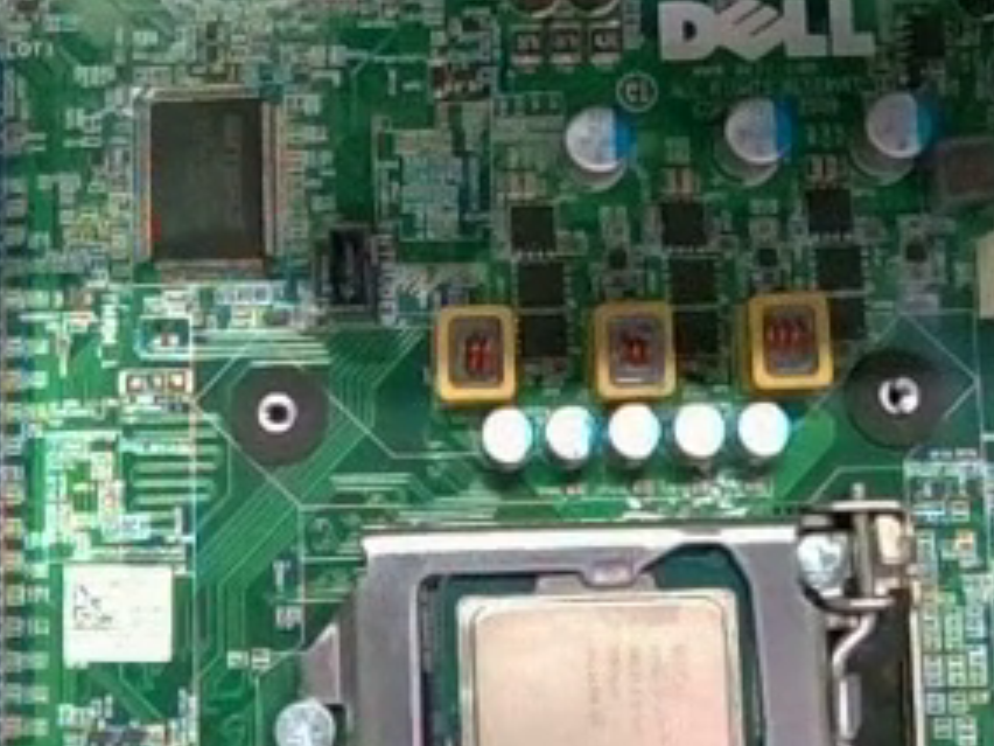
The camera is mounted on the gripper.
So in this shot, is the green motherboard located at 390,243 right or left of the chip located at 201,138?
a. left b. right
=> b
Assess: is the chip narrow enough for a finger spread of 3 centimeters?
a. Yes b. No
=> a
